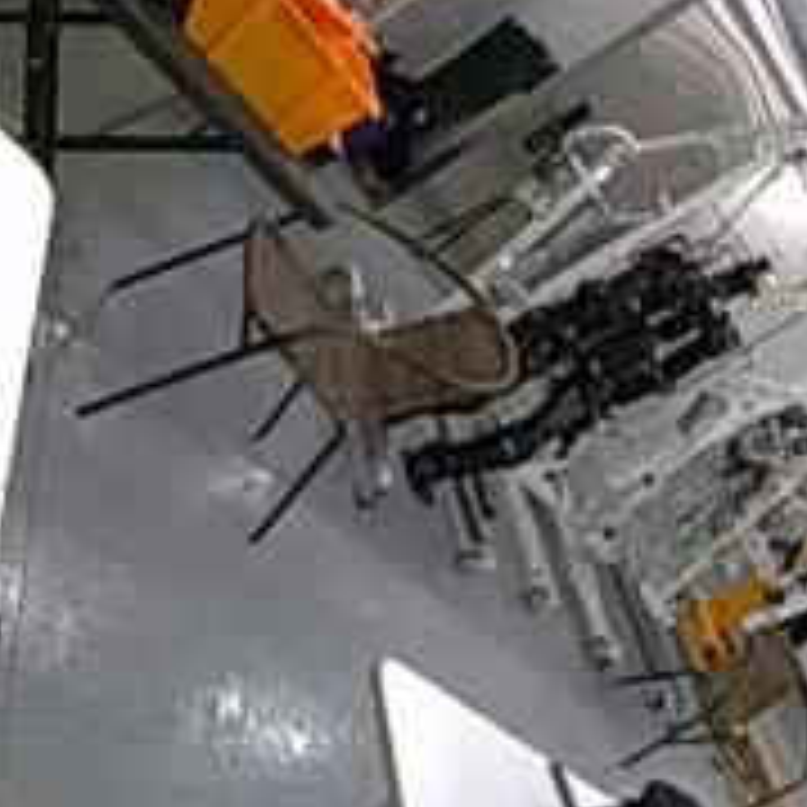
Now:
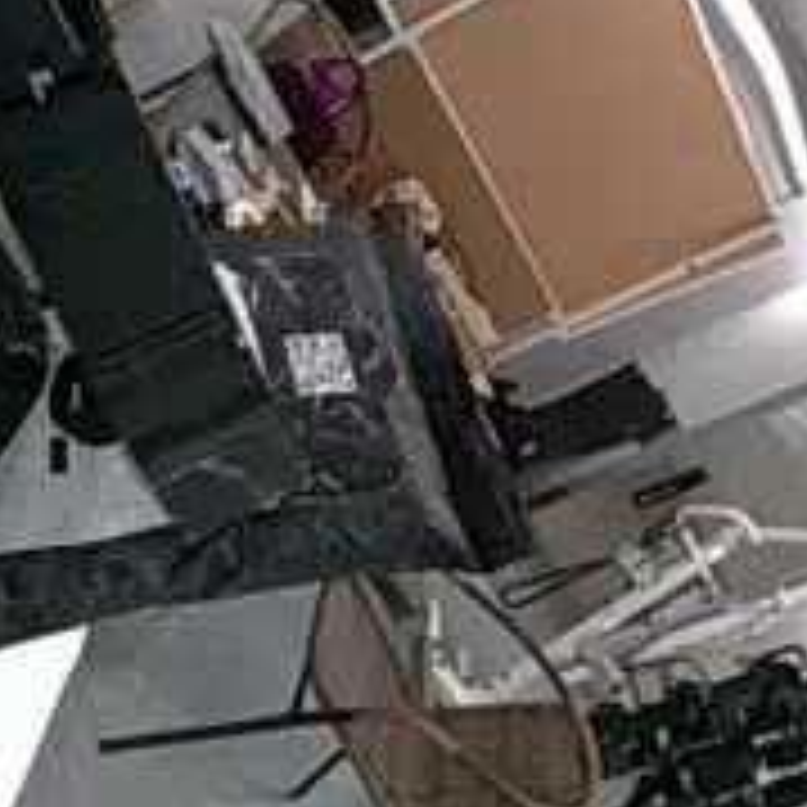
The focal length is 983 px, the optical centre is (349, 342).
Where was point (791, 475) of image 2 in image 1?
[666, 96]
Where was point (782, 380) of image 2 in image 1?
[650, 4]
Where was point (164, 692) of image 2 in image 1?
[123, 365]
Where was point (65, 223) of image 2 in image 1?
out of view
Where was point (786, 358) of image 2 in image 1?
out of view
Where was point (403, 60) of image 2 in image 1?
out of view
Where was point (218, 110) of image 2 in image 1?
out of view
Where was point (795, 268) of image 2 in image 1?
out of view
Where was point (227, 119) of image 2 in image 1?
out of view
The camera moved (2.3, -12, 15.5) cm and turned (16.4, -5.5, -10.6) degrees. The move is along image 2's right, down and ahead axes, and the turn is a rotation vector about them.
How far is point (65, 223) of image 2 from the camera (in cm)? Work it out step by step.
In image 1: out of view, so can't triangulate
Depth ≈ 25.4 cm
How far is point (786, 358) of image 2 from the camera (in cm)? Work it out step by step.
In image 1: out of view, so can't triangulate
Depth ≈ 482.2 cm
